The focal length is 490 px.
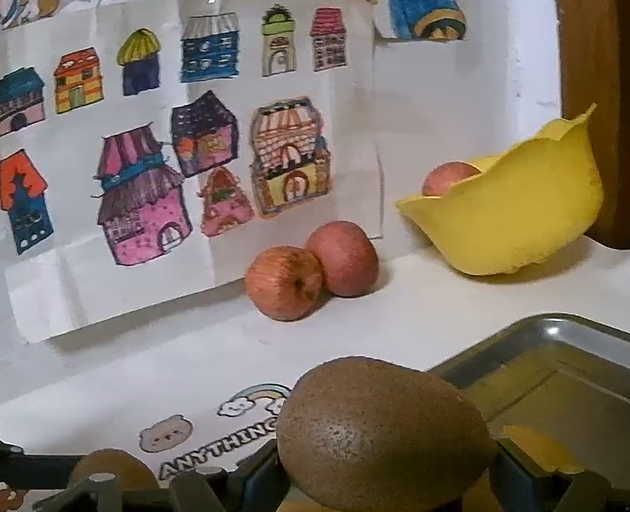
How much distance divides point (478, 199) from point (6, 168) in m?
0.379

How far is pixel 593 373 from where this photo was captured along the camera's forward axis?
0.284 m

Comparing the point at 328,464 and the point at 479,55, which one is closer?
the point at 328,464

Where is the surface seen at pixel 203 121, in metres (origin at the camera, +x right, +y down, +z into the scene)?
(-0.096, -0.115, 0.399)

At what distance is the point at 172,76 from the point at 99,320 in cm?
21.0

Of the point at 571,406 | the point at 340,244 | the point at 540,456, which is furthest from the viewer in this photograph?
the point at 340,244

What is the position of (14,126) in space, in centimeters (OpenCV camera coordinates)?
(-24.3, -11.1, 33.1)

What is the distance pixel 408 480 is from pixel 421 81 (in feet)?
1.527

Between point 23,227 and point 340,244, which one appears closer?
point 23,227

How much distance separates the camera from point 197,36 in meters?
0.380

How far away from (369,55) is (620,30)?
27.9 centimetres

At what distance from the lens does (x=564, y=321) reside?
32.9cm

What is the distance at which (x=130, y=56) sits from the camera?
0.357 m

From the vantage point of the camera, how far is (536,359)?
1.021ft

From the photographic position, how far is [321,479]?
0.369 ft

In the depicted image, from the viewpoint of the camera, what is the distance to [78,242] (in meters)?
0.379

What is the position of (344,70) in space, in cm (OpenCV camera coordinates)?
(2.3, -18.0, 45.2)

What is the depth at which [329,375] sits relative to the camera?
129 millimetres

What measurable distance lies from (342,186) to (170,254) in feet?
0.582

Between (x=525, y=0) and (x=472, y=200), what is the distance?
1.101 feet

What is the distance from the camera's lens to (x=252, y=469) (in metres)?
0.109

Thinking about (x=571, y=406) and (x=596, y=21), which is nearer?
(x=571, y=406)

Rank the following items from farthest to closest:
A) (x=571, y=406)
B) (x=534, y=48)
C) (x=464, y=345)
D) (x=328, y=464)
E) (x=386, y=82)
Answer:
(x=534, y=48) → (x=386, y=82) → (x=464, y=345) → (x=571, y=406) → (x=328, y=464)
